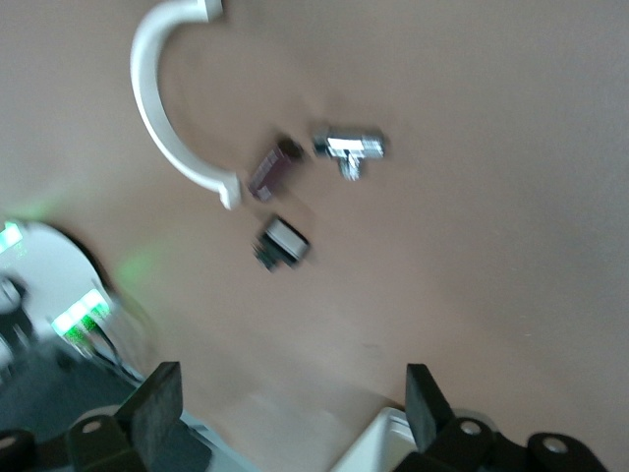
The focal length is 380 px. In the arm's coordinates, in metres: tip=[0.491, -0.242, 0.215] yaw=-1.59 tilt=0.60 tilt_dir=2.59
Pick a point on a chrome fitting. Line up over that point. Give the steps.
Chrome fitting: at (348, 147)
Going straight down, the gripper lands at: (387, 176)
Gap right in the image ≈ -0.031 m
Gap up in the image ≈ 0.030 m
Image right, in the arm's axes = (cos(yaw), sin(yaw)) = (cos(-1.59), sin(-1.59)) = (-0.019, -1.000)
Image up, in the arm's axes = (-sin(yaw), cos(yaw)) = (1.000, -0.019)
Move = gap right × image right + gap up × image up = -0.031 × (-0.019, -1.000) + 0.030 × (1.000, -0.019) = (0.031, 0.030) m
New position = tip + move = (0.491, -0.242) + (0.031, 0.030) = (0.522, -0.212) m
Distance to move = √(0.031² + 0.030²) = 0.043 m
Already lined up (within 0.02 m)? 0.043 ≥ 0.02, so no
